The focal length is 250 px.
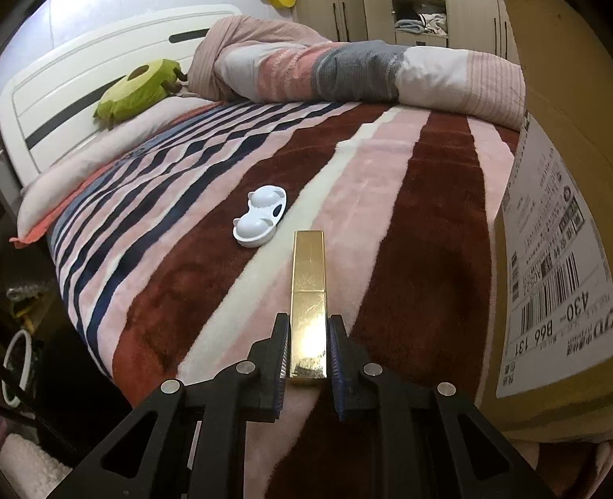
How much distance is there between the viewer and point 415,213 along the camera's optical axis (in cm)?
16.4

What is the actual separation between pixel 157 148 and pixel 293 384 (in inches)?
21.57

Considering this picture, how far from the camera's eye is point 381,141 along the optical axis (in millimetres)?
249

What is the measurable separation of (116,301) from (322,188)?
0.20 metres

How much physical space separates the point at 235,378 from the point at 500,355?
117 mm

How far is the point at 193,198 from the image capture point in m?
0.23

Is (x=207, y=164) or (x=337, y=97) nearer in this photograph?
(x=207, y=164)

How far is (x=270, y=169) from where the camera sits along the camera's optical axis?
0.24 meters

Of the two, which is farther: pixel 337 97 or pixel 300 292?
pixel 337 97

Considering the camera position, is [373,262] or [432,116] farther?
[432,116]

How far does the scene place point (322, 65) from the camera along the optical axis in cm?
42.7

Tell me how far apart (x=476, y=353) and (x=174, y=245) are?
22.5 centimetres

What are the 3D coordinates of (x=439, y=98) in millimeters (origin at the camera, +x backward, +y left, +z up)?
(-365, -262, 300)

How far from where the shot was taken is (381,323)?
116mm

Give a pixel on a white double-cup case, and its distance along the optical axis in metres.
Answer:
[260,222], 0.169 metres

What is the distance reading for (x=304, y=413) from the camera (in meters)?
0.09

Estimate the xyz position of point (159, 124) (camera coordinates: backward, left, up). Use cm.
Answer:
(-53.0, 40.5, 35.3)

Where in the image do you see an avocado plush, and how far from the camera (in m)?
(139,87), 0.503 m

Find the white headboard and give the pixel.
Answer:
[66,95]

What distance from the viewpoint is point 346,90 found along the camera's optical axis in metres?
0.46
